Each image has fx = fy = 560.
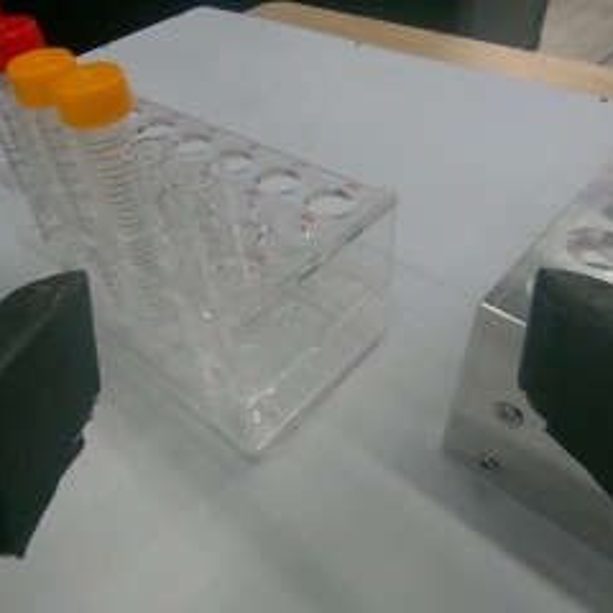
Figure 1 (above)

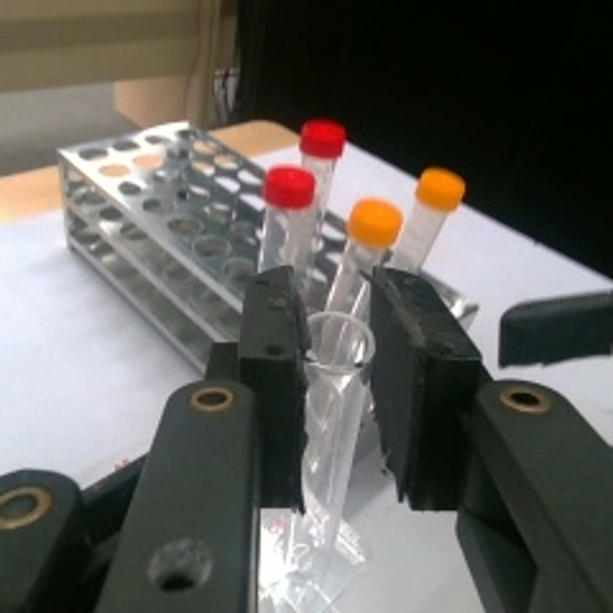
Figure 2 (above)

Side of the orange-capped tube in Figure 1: left.
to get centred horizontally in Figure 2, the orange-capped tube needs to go left.
